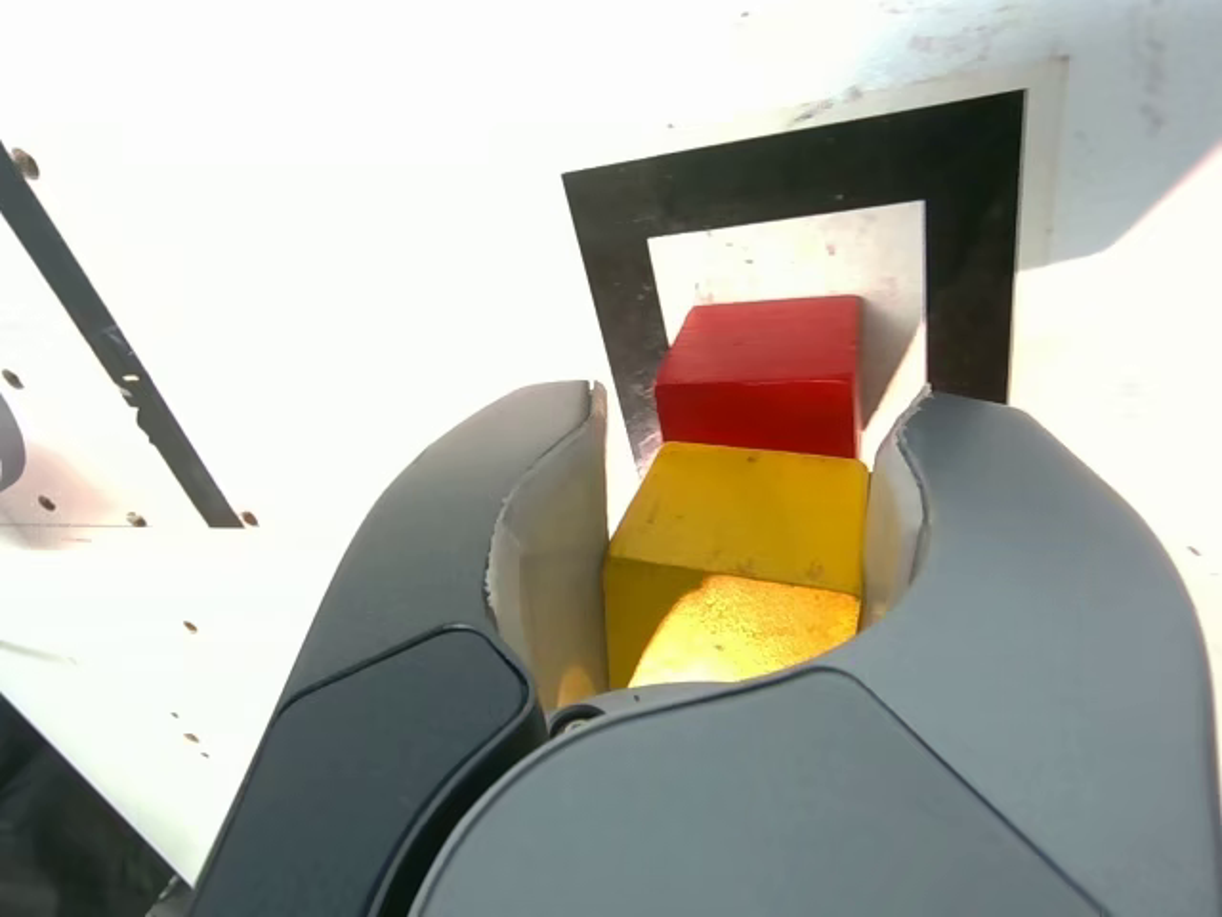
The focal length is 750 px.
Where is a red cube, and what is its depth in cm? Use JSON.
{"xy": [757, 373], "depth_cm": 14.5}
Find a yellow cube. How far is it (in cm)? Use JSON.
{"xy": [770, 583], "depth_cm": 10.9}
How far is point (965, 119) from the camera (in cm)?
14.5
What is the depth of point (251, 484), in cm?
27.8
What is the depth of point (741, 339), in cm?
16.1
